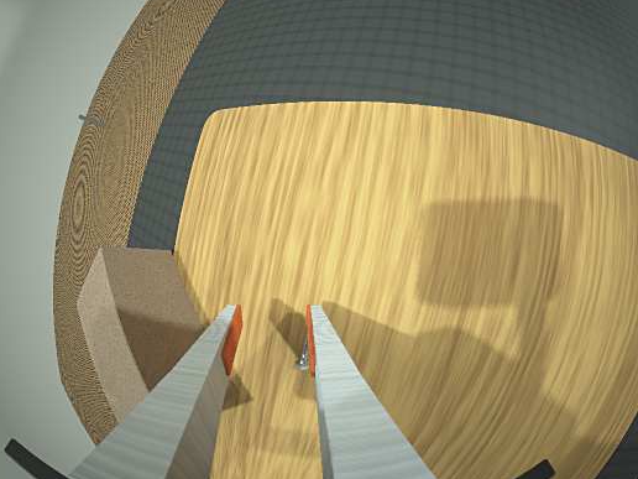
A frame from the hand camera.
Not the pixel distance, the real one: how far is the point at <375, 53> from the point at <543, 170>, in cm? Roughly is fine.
11 centimetres
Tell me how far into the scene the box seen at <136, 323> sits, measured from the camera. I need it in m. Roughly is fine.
0.11 metres
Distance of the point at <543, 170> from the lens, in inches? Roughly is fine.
3 inches
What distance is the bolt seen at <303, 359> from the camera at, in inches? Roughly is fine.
5 inches
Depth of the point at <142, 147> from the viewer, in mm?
1501 millimetres
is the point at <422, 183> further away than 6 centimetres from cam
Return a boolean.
true
